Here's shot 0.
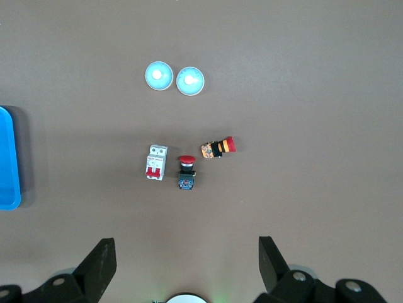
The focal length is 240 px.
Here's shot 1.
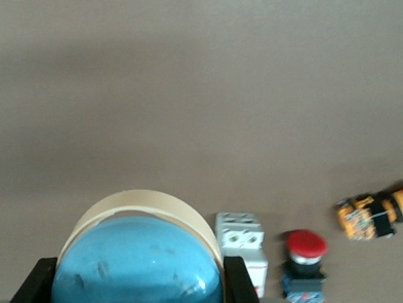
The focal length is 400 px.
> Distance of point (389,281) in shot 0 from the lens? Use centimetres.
approx. 66.1 centimetres
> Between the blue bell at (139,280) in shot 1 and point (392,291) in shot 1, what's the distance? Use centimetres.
approx. 41.8 centimetres
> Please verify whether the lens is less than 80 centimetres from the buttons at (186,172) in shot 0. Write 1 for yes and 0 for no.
1
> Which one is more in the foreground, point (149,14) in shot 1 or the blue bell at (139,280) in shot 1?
the blue bell at (139,280) in shot 1
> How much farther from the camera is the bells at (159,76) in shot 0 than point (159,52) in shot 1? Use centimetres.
16.6 centimetres
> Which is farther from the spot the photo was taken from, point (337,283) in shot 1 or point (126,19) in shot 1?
point (337,283) in shot 1
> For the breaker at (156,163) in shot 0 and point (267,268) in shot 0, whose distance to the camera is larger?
the breaker at (156,163) in shot 0
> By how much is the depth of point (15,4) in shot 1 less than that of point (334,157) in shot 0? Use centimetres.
25.9 centimetres
